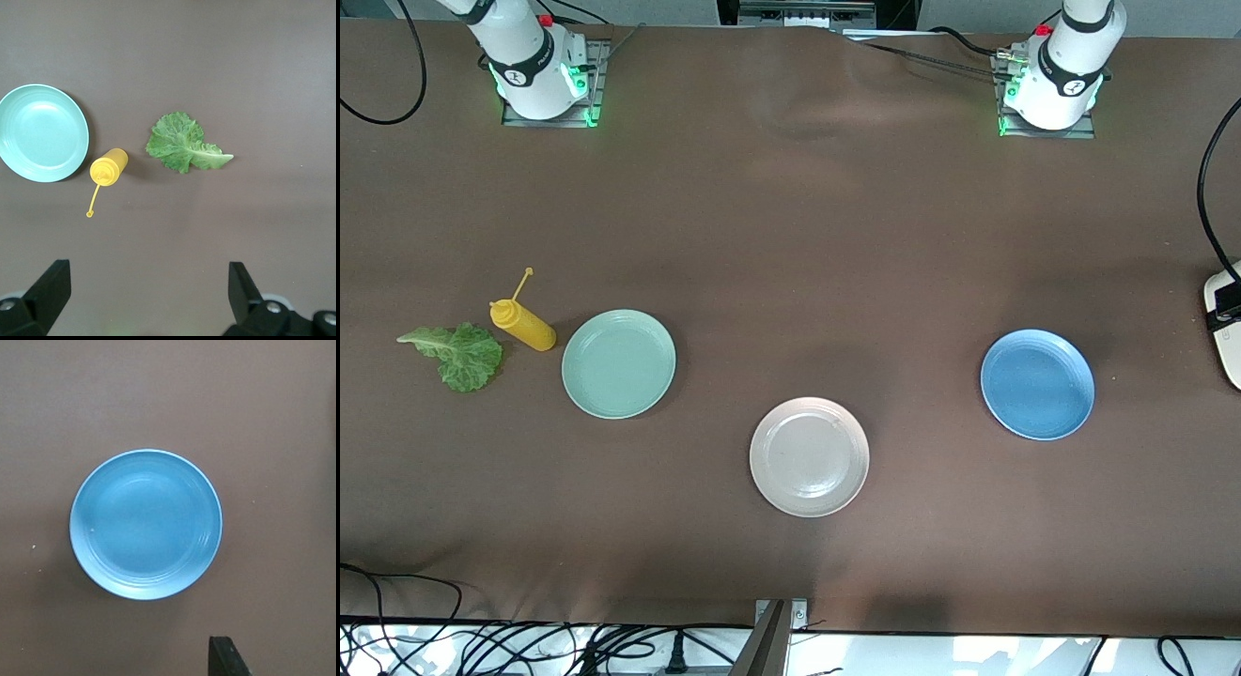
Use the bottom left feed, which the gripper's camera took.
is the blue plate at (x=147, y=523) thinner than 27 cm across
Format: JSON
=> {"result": true}
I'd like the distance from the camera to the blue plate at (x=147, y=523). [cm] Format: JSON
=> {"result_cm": 56.7}
